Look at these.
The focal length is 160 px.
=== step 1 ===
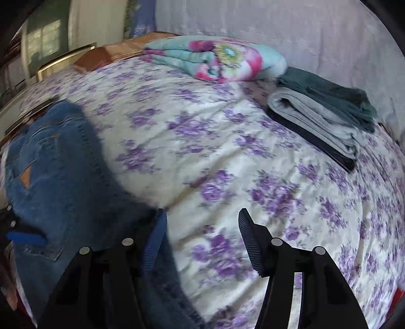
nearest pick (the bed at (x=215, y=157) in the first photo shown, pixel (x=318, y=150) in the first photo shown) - the bed at (x=215, y=157) in the first photo shown
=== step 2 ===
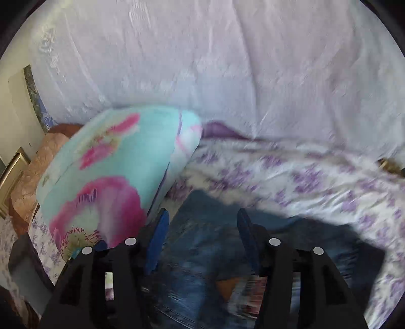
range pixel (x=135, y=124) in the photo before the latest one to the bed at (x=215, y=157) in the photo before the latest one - 4.8 inches
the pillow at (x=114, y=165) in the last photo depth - 10.8 inches
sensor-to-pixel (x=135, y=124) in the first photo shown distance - 7.9 inches
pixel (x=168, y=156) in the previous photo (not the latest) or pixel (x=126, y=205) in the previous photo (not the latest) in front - pixel (x=126, y=205) in the previous photo (not the latest)
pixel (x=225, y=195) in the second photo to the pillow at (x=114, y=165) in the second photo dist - 9.4 inches
